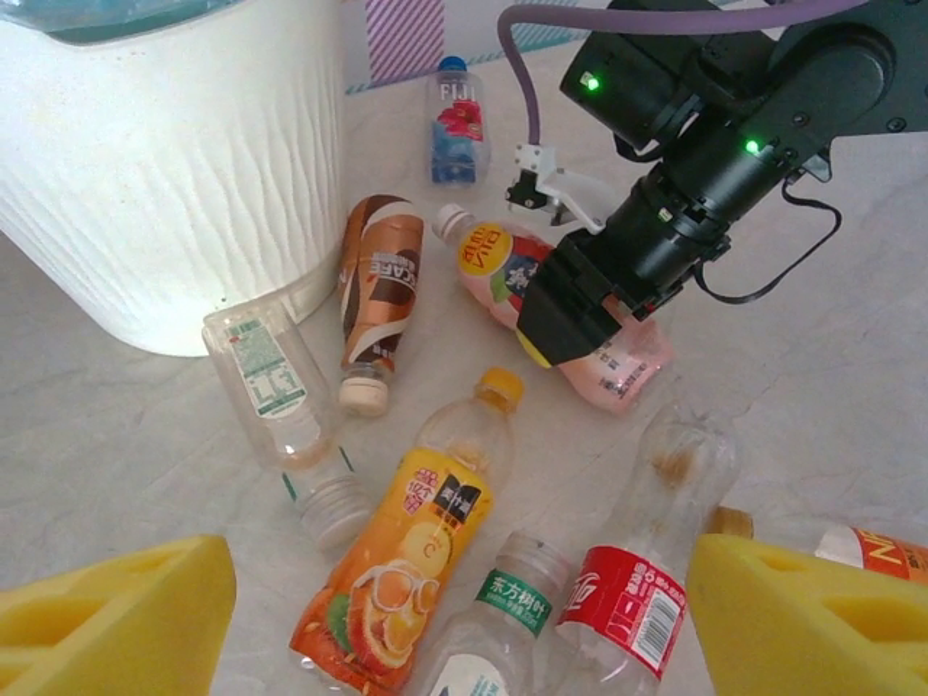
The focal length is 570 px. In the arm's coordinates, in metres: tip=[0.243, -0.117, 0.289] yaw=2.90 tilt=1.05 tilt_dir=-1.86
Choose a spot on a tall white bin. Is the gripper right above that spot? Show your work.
Tall white bin: at (176, 174)
Where the gripper would land: (429, 677)
Offset right in the picture ~ -0.125 m
Offset up in the picture ~ 0.195 m
Picture right, in the arm's axes = (cos(yaw), sin(yaw)) = (cos(2.90), sin(2.90)) = (-0.971, 0.239)
Picture up, in the arm's axes = (-sin(yaw), cos(yaw)) = (-0.239, -0.971)
Move = offset right * picture right + offset up * picture up = -0.125 * (-0.971, 0.239) + 0.195 * (-0.239, -0.971) = (0.075, -0.219) m
Goal = tip + move = (0.243, -0.117) + (0.075, -0.219) = (0.318, -0.336) m
Length of the move = sqrt(0.075**2 + (-0.219)**2) = 0.231 m
Lined up (within 0.02 m)? 0.231 >= 0.02, so no
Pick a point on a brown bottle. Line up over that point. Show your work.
Brown bottle: at (374, 283)
Where the gripper would land: (429, 677)
Offset right in the picture ~ -0.043 m
Offset up in the picture ~ 0.240 m
Picture right, in the arm's axes = (cos(yaw), sin(yaw)) = (cos(2.90), sin(2.90)) = (-0.971, 0.239)
Picture up, in the arm's axes = (-sin(yaw), cos(yaw)) = (-0.239, -0.971)
Move = offset right * picture right + offset up * picture up = -0.043 * (-0.971, 0.239) + 0.240 * (-0.239, -0.971) = (-0.016, -0.243) m
Goal = tip + move = (0.243, -0.117) + (-0.016, -0.243) = (0.227, -0.360) m
Length of the move = sqrt((-0.016)**2 + (-0.243)**2) = 0.244 m
Lined up to begin with (within 0.02 m)? 0.244 >= 0.02, so no
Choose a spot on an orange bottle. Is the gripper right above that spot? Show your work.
Orange bottle: at (413, 567)
Where the gripper would land: (429, 677)
Offset right in the picture ~ -0.009 m
Offset up in the picture ~ 0.049 m
Picture right, in the arm's axes = (cos(yaw), sin(yaw)) = (cos(2.90), sin(2.90)) = (-0.971, 0.239)
Picture up, in the arm's axes = (-sin(yaw), cos(yaw)) = (-0.239, -0.971)
Move = offset right * picture right + offset up * picture up = -0.009 * (-0.971, 0.239) + 0.049 * (-0.239, -0.971) = (-0.003, -0.050) m
Goal = tip + move = (0.243, -0.117) + (-0.003, -0.050) = (0.240, -0.167) m
Length of the move = sqrt((-0.003)**2 + (-0.050)**2) = 0.050 m
Lined up (within 0.02 m)? 0.050 >= 0.02, so no
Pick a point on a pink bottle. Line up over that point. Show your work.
Pink bottle: at (627, 367)
Where the gripper would land: (429, 677)
Offset right in the picture ~ 0.123 m
Offset up in the picture ~ 0.170 m
Picture right, in the arm's axes = (cos(yaw), sin(yaw)) = (cos(2.90), sin(2.90)) = (-0.971, 0.239)
Picture up, in the arm's axes = (-sin(yaw), cos(yaw)) = (-0.239, -0.971)
Move = offset right * picture right + offset up * picture up = 0.123 * (-0.971, 0.239) + 0.170 * (-0.239, -0.971) = (-0.160, -0.136) m
Goal = tip + move = (0.243, -0.117) + (-0.160, -0.136) = (0.083, -0.253) m
Length of the move = sqrt((-0.160)**2 + (-0.136)**2) = 0.210 m
Lined up to begin with (within 0.02 m)? 0.210 >= 0.02, so no
